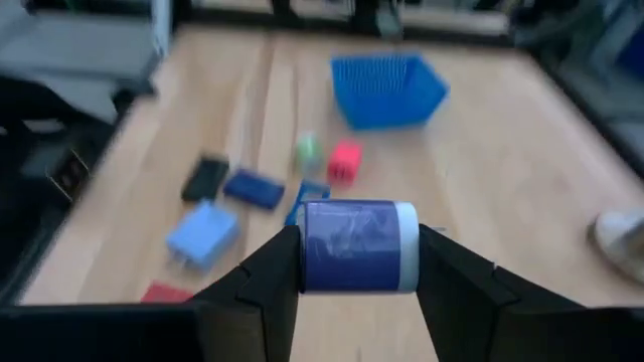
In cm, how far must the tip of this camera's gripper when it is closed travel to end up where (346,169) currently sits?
27.8

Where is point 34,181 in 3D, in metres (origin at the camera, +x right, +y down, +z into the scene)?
(-0.274, -0.001, 0.306)

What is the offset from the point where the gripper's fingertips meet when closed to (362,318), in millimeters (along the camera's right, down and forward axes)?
(25, 105, 189)

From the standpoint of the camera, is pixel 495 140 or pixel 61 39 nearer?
pixel 495 140

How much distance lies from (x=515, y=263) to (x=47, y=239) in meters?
0.481

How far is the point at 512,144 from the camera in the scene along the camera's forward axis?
0.486 meters

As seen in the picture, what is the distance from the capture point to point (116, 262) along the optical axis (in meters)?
0.310

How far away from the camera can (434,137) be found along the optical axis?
18.91 inches

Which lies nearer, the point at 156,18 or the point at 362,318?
the point at 362,318

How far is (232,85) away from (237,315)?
521 mm

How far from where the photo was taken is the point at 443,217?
1.254 ft

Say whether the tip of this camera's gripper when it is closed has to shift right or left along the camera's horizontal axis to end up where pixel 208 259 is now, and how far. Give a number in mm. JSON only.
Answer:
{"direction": "left", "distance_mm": 118}

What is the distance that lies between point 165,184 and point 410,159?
310 mm

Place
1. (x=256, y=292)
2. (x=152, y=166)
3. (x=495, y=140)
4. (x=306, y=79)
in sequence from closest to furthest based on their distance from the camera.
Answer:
(x=256, y=292) < (x=152, y=166) < (x=495, y=140) < (x=306, y=79)

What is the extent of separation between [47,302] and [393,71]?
51.6 centimetres

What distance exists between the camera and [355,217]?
0.094m

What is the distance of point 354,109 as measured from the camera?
441 mm

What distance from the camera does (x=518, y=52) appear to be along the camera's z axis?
69.7cm

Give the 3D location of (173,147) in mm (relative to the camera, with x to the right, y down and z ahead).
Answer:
(-193, -46, 418)

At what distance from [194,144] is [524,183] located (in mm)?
440

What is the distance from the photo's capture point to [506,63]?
65.7 cm

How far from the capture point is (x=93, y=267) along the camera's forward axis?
30.5 cm

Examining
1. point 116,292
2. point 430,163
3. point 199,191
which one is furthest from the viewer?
point 430,163

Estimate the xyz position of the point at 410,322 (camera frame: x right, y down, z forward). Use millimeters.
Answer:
(79, 128, 299)

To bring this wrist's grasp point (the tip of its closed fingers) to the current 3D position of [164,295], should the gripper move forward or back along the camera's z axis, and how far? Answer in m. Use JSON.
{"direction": "forward", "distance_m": 0.160}

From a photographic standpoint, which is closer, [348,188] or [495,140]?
[348,188]

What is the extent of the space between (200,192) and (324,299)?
17.3 cm
